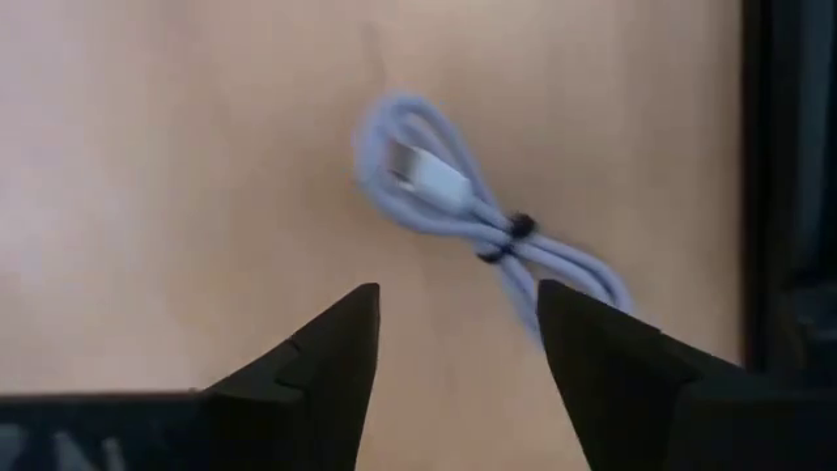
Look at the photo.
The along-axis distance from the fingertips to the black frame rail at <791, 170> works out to 0.038 m.
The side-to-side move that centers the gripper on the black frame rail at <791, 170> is 0.109 m right.
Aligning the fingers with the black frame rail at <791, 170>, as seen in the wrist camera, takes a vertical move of 0.028 m up.
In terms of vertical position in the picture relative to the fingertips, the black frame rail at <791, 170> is further up.
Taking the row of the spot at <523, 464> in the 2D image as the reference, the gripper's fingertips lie above it.
